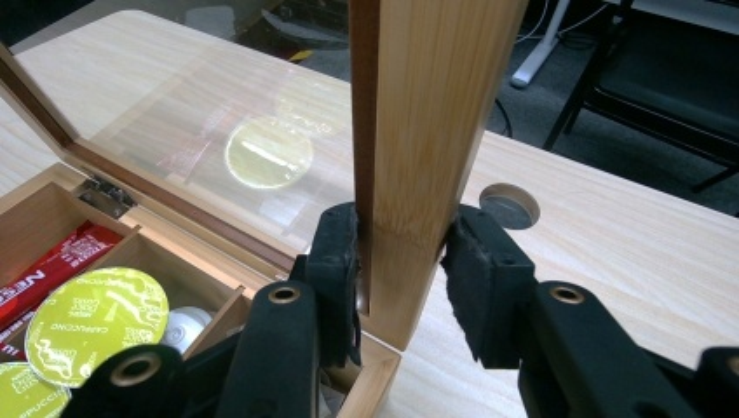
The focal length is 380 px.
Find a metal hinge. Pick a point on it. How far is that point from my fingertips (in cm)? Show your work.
Where the fingertips would meet: pixel (398, 230), depth: about 11.2 cm
Metal hinge: pixel (101, 195), depth: about 21.1 cm
Ahead = object depth - fingertip depth = 21.1 - 11.2 = 9.9 cm
Right of the fingertips: about -15.8 cm
Down from the fingertips: about -1.4 cm
Total distance = sqrt(ahead^2 + right^2 + down^2) = sqrt(9.9^2 + (-15.8)^2 + (-1.4)^2) = 18.7 cm
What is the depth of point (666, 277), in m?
0.28
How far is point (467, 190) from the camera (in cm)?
32.5
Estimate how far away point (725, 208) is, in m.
1.16
